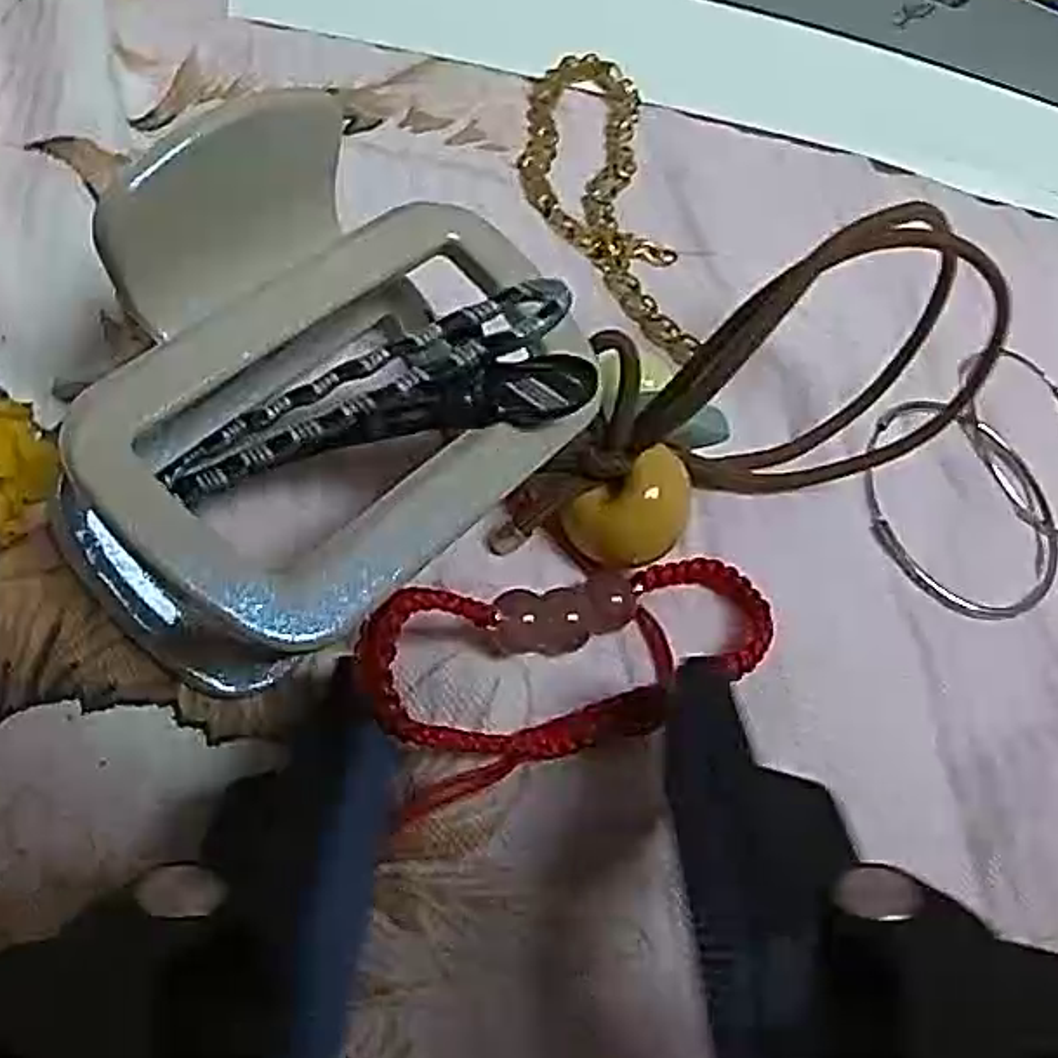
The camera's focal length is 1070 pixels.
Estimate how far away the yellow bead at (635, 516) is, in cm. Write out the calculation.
Physical size ≈ 1.8 cm
Opposite edges: (582, 553), (689, 479)
Size in pixels = sqrt((689 - 582)^2 + (553 - 479)^2) = 130 px
Depth = focal length * physical size / size in pixels = 1070 * 1.8 / 130 = 14.8 cm
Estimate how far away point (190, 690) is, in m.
0.112
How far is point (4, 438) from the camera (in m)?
0.117
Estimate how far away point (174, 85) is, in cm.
16.7
